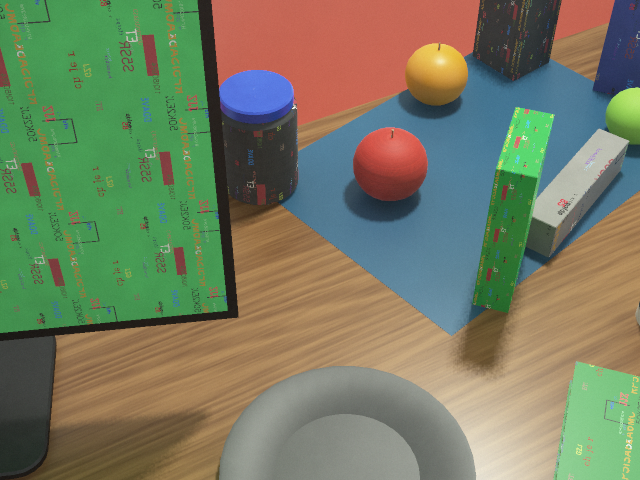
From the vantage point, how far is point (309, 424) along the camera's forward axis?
0.856 metres

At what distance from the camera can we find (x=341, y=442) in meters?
0.843

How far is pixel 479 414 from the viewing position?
0.870 meters

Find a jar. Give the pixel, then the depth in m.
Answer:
[259,136], 0.993 m

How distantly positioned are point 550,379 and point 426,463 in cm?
15.8

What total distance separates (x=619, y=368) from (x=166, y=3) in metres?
0.559

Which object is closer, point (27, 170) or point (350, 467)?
point (27, 170)

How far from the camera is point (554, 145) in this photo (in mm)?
1147

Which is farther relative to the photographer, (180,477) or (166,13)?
(180,477)

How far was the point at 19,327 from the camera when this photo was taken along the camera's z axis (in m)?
0.804

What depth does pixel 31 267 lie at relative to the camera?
0.757 metres

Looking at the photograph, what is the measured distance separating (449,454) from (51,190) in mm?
402

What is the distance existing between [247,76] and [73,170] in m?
0.366

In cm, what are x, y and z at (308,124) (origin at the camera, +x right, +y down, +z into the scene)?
(-1.4, -14.3, 117.5)

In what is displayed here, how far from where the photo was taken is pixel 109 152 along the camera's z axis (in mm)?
687

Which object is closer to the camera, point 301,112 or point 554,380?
point 554,380

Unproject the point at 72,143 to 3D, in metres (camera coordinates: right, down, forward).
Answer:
(-0.177, -0.069, 0.677)

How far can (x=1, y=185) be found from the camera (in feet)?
2.280
